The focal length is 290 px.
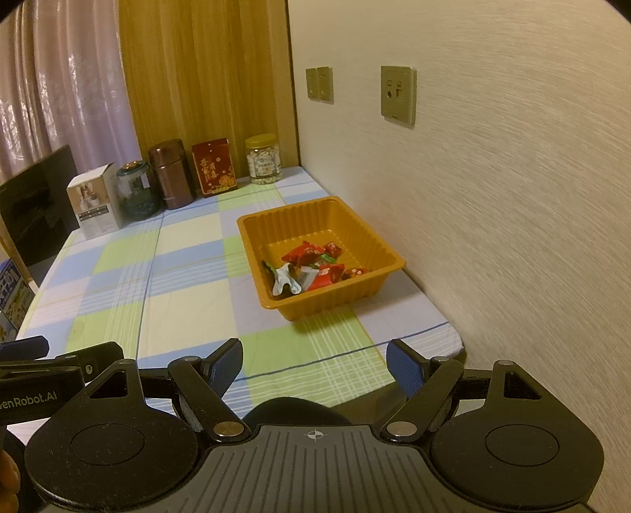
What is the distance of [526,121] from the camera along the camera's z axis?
19.4 centimetres

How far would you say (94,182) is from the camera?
0.622 m

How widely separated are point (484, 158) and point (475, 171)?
0.021 m

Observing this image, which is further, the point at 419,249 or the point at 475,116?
the point at 419,249

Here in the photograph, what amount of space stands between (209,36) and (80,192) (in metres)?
0.578

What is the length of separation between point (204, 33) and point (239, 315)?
792 millimetres

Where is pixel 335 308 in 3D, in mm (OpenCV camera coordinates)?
(33, 53, 444)

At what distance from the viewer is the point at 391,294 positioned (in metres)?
0.458

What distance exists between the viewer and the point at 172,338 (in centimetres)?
41.7

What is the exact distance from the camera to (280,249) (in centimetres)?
57.6

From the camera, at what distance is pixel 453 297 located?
385 millimetres

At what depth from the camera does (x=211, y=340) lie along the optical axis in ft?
1.352

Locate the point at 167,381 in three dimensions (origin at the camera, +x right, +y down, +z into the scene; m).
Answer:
(-0.046, 0.034, 0.081)

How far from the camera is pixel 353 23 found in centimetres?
38.4

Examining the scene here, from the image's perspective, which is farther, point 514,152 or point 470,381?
point 514,152

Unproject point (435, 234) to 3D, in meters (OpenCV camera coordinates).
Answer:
(0.173, -0.055, 0.393)

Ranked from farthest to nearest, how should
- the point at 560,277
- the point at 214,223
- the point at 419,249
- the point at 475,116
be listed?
1. the point at 214,223
2. the point at 419,249
3. the point at 475,116
4. the point at 560,277

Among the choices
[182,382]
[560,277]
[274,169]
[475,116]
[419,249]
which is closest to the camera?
[182,382]

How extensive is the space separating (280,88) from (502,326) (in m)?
0.858

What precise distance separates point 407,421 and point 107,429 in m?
0.069

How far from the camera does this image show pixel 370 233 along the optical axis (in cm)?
48.3

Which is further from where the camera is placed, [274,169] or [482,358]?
[274,169]

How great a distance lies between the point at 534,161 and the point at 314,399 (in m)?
0.349
